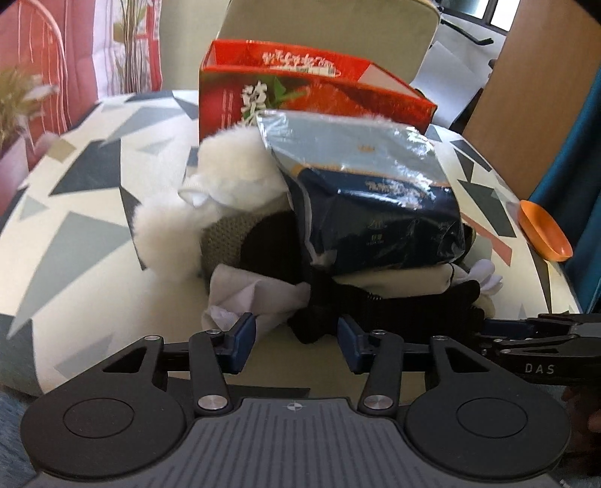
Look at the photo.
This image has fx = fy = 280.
Depth-wise, which is further back, pixel 470,252 or pixel 328,48? -> pixel 328,48
Need depth of the patterned table at 75,244 from the camera. Measure in centimetres. Just the number. -> 21.9
Would you say the crumpled white cloth at 255,293 or pixel 206,96 is farther from the camera? -> pixel 206,96
Locate the beige chair and estimate the distance from the camera (centimetres). -> 331,22, 38.9 cm
